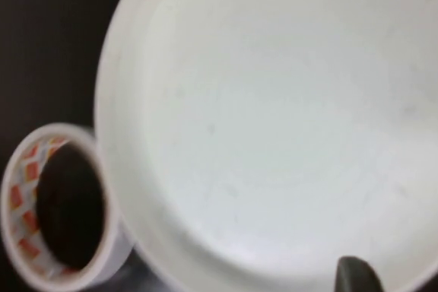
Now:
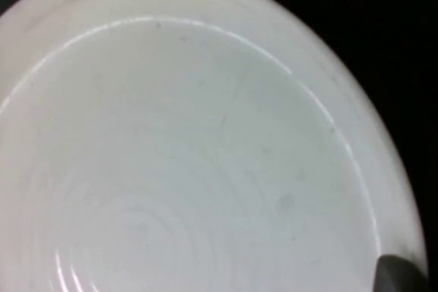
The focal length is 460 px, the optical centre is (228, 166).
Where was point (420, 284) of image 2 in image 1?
on the gripper
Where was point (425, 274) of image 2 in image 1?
on the gripper
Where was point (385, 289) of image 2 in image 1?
on the gripper
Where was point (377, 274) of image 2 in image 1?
on the gripper
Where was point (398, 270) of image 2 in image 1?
on the gripper
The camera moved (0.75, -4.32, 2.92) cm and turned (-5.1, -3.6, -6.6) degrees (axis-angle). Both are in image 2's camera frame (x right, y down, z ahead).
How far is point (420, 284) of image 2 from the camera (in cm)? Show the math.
Same point in image 1: it moves with the camera, so can't triangulate
Depth ≈ 9.7 cm
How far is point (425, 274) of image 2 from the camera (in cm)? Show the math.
Same point in image 1: it moves with the camera, so can't triangulate
Depth ≈ 10.4 cm
